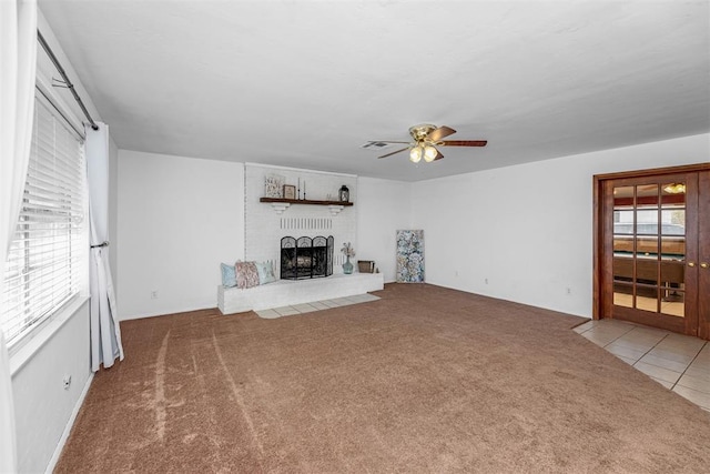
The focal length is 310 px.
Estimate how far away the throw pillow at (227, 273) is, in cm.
494.1
